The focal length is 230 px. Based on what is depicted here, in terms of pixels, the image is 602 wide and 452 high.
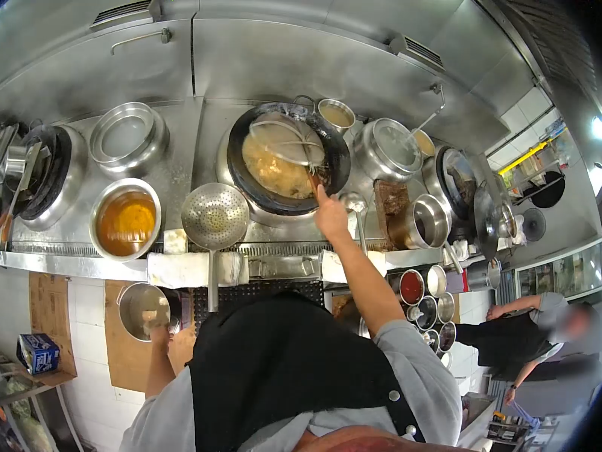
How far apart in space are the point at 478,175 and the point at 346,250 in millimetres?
1882

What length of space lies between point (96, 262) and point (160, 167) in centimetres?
50.0

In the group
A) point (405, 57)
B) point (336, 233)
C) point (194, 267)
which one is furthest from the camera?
point (405, 57)

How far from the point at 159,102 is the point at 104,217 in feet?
2.316

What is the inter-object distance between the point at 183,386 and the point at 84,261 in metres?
0.781

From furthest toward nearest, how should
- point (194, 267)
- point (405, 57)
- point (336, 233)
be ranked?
point (405, 57) > point (194, 267) > point (336, 233)

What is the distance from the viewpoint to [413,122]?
1.161 metres

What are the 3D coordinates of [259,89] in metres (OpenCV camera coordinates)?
(-0.203, -0.706, 1.039)

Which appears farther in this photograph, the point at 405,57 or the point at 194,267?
the point at 405,57

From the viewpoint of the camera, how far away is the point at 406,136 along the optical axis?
112.0 cm

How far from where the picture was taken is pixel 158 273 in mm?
662

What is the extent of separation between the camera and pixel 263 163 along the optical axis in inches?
30.85

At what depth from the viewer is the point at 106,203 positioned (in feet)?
1.999

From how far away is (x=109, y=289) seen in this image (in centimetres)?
122.7

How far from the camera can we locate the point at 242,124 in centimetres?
75.3

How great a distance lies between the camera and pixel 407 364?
242 mm

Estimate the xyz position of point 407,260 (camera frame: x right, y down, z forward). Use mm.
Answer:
(526, 169, 1051)

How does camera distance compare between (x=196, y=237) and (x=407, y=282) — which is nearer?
(x=196, y=237)

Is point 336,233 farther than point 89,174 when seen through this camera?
No

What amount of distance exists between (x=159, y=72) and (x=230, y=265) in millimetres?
1158

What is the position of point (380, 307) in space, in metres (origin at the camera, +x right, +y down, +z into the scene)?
(0.182, 0.183, 0.482)

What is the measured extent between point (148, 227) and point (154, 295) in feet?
1.290

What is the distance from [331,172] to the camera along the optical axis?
0.866 metres
